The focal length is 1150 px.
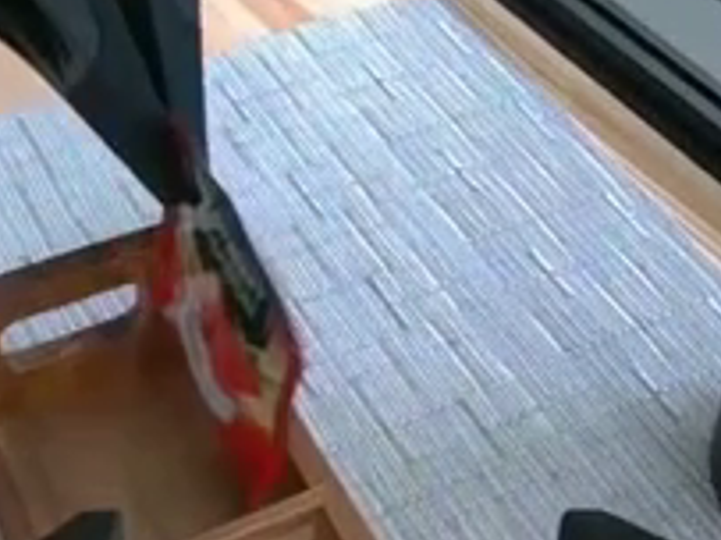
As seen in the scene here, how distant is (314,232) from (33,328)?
4.49 inches

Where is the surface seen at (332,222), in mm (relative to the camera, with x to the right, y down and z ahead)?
(-11, -16, 401)

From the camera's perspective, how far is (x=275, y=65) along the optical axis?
454mm

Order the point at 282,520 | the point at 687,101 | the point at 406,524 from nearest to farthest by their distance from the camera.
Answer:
the point at 282,520
the point at 406,524
the point at 687,101

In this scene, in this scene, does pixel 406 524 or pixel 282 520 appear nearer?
pixel 282 520

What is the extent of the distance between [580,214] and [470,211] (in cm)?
3.9

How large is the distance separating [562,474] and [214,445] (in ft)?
0.340

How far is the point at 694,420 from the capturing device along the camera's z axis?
1.184 feet

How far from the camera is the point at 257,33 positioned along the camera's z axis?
467 millimetres

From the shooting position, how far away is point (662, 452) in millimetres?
351

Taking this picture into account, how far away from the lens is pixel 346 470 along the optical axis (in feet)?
1.090

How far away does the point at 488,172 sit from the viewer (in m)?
0.427

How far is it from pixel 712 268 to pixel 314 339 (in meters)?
0.143

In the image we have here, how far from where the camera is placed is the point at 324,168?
0.418m

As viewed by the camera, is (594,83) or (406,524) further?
(594,83)

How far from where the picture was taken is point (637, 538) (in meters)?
0.098

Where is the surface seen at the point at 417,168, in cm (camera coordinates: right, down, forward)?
(1.9, -3.6, 42.4)

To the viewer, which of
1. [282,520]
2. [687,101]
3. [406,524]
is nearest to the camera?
[282,520]

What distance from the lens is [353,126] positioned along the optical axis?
1.428 ft

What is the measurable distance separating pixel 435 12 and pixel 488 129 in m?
0.073

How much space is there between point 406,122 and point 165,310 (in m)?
0.166

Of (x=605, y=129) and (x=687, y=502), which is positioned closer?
(x=687, y=502)

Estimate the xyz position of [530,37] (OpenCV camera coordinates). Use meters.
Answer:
(0.068, -0.094, 0.485)
